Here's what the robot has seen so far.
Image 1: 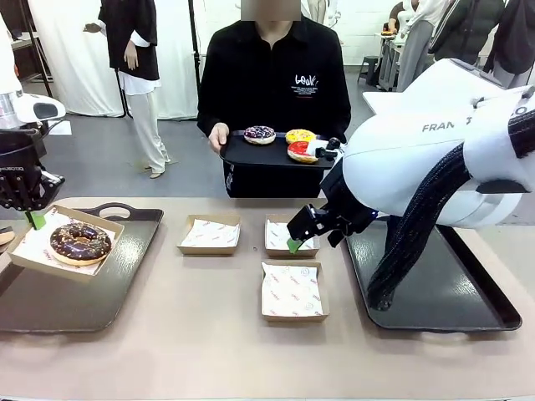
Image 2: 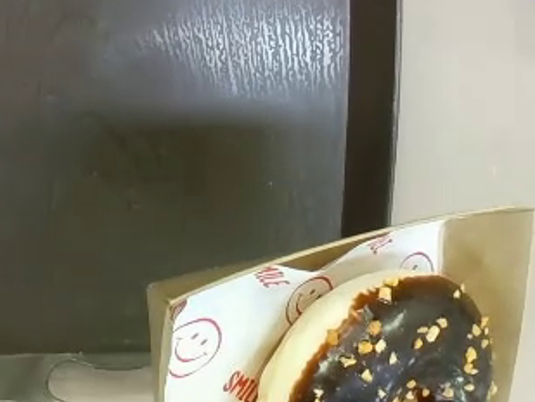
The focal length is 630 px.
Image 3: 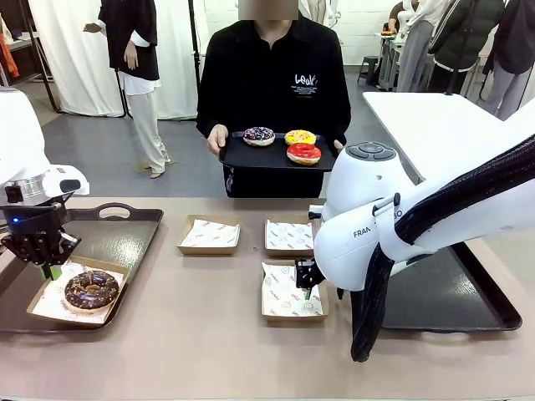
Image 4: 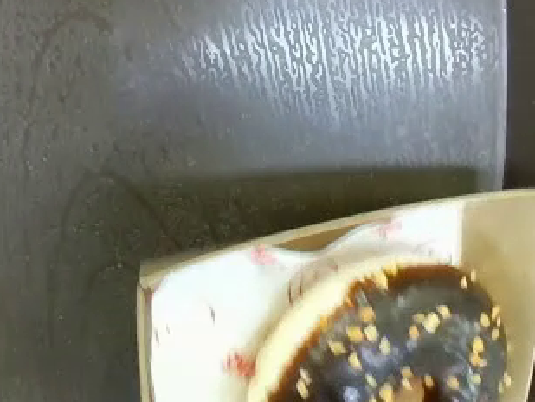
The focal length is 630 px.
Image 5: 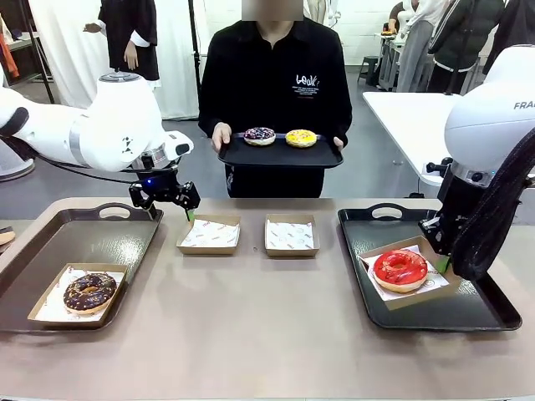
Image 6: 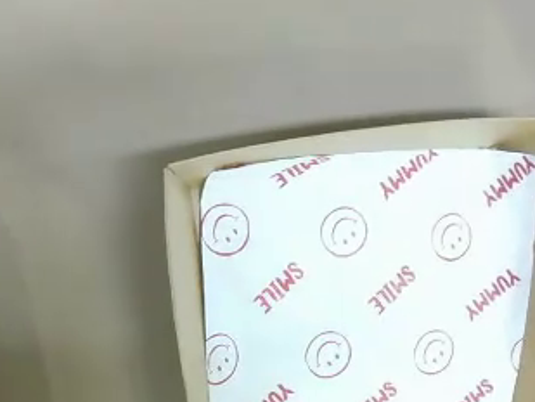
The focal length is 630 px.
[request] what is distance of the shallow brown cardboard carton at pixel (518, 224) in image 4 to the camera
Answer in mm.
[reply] 186
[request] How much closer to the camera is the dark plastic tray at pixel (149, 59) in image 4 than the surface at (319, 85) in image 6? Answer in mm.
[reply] 35
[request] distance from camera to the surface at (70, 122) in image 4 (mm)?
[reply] 187
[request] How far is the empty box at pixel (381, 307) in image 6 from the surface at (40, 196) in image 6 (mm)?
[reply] 128
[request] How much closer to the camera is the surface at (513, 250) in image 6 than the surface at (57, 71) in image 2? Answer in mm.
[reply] 57
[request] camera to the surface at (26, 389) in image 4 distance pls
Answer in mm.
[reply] 211
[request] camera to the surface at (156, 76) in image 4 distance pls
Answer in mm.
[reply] 186
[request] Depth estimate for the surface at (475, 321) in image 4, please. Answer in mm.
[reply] 183
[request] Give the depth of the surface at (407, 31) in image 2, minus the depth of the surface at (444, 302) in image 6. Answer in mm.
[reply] 89
